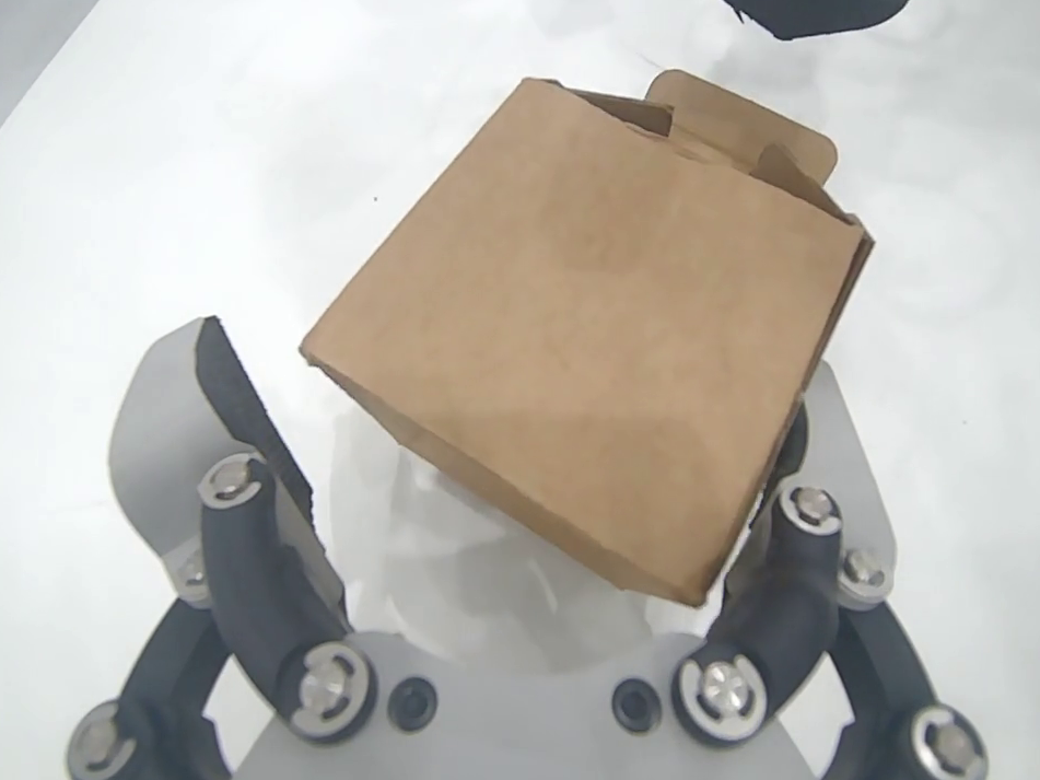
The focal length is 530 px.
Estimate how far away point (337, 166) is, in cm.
21.2
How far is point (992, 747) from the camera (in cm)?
12.9
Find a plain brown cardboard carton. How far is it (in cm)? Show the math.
Position in the image: (599, 321)
Edges: (438, 179), (795, 410)
Size in pixels = √((795 − 438)² + (410 − 179)²) = 425 px
Real size ≈ 8.2 cm
Distance from the camera = focal length × real size / size in pixels = 530 × 8.2 / 425 = 10.2 cm
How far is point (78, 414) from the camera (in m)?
0.171
